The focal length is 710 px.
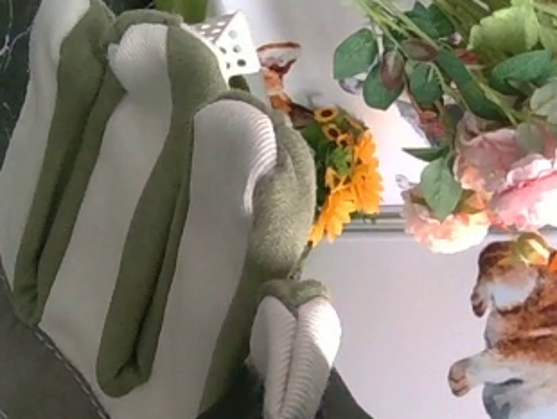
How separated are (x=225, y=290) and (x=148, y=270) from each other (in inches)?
1.01

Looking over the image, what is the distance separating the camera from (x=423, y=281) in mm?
947

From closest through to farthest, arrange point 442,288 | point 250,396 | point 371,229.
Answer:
point 250,396, point 442,288, point 371,229

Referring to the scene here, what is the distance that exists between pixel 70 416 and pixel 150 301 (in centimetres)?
4.0

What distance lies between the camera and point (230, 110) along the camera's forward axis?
145 millimetres

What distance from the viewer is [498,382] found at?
2.757 feet

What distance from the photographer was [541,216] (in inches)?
17.88

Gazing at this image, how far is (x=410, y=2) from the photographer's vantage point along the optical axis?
52.6 cm

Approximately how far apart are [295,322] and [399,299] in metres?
0.849

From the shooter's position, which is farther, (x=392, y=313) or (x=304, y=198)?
(x=392, y=313)

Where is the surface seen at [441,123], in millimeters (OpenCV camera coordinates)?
(121, -64, 530)

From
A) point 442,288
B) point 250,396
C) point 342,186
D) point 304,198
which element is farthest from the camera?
point 442,288

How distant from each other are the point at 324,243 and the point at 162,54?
87.6 cm

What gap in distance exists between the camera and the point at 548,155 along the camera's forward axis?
446 millimetres

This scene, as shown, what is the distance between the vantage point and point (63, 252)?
0.181 metres

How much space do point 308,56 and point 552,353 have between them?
1.502 feet

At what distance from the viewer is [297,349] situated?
0.113 meters

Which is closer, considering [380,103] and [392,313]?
[380,103]

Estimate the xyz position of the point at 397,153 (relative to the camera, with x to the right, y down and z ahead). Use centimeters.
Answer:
(14.9, -6.8, 88.7)

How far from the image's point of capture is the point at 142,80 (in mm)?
164

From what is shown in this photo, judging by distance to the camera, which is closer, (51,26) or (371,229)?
(51,26)

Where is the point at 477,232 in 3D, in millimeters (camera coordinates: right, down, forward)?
(164, 20, 581)

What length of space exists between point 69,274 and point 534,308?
802mm
